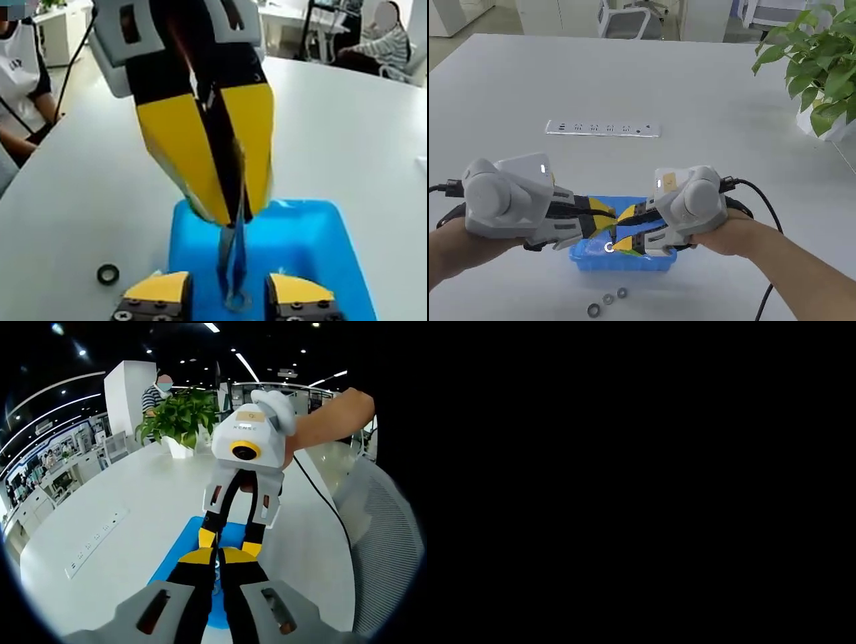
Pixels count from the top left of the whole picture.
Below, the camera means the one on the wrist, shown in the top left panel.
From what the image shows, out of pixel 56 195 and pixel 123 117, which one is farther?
pixel 123 117

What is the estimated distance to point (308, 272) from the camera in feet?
0.621

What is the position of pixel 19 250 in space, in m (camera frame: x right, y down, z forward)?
(-0.181, 0.083, 0.184)

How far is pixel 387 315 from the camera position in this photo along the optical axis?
0.153 meters

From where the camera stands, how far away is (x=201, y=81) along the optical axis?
10.3 centimetres

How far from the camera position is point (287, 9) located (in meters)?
2.524

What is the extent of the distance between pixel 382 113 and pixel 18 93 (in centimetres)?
93.9

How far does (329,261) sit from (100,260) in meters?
0.182

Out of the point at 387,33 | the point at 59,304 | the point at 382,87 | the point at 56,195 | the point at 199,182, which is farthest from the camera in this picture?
the point at 387,33

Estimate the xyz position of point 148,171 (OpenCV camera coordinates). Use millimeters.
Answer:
(-72, 12, 284)

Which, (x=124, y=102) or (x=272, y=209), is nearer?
(x=272, y=209)

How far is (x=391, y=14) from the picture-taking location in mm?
1464

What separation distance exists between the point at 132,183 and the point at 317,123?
29.2cm

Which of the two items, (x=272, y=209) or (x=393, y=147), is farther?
(x=393, y=147)

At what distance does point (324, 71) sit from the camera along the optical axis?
0.630 meters

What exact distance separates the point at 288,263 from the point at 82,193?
21.1 cm

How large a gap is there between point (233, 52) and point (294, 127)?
30.1 centimetres

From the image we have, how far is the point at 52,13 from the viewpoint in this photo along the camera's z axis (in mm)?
2473

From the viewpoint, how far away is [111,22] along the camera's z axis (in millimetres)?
94

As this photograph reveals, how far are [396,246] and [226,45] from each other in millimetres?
249

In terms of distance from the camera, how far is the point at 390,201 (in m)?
0.261

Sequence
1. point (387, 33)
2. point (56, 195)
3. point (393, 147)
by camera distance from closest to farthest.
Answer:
point (56, 195) → point (393, 147) → point (387, 33)

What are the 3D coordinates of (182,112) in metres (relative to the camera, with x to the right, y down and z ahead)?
(-0.010, -0.016, 0.086)
